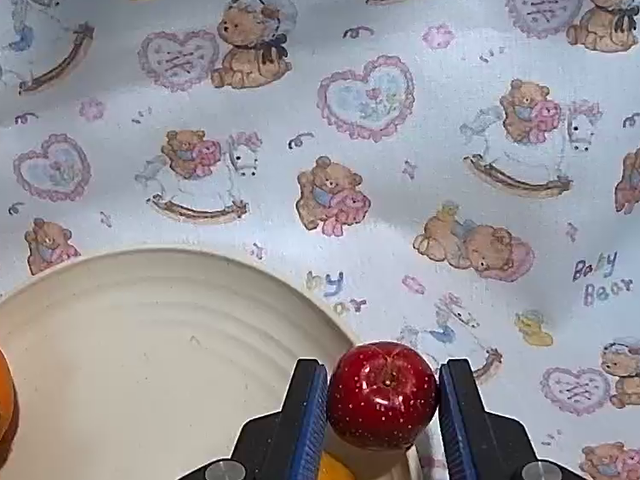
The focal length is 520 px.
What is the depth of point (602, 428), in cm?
16.7
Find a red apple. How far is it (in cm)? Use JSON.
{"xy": [384, 393], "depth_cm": 11.1}
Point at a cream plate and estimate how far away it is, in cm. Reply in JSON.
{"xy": [143, 358], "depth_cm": 17.1}
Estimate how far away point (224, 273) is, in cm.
17.6
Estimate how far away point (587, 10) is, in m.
0.169
